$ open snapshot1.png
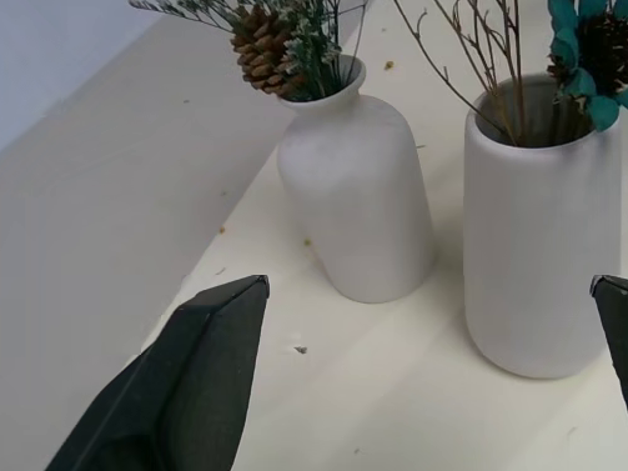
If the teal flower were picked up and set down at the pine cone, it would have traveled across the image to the left.
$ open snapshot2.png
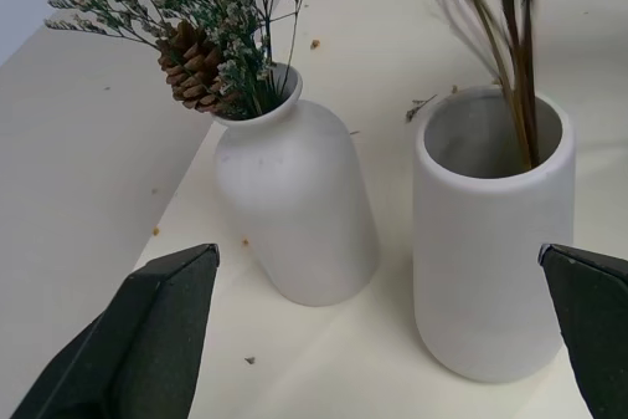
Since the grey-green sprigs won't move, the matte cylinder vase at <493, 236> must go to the left in the image to meet it.
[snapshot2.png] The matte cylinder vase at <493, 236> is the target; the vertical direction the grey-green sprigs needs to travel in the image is down.
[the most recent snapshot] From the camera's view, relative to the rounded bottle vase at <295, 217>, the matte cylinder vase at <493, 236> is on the right.
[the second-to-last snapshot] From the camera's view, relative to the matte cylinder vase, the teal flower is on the right.
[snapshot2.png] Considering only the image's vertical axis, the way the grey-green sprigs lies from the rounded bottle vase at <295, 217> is up.
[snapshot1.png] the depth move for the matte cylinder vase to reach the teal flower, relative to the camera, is closer
